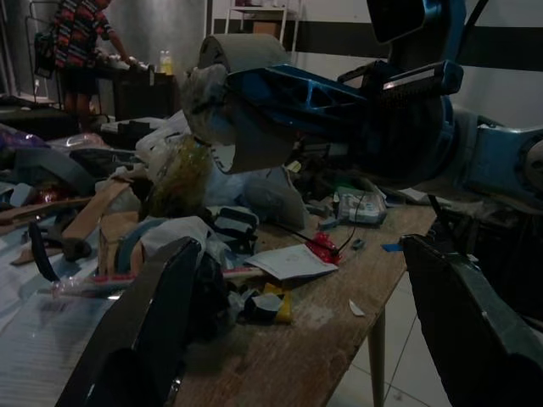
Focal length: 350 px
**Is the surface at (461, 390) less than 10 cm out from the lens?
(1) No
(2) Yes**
2

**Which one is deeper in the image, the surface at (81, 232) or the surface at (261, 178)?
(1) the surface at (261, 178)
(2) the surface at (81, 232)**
1

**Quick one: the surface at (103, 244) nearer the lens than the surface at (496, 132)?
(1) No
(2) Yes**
1

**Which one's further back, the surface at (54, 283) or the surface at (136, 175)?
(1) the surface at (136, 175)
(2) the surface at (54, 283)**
1

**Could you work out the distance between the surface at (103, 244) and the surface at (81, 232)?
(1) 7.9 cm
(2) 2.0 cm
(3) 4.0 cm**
3

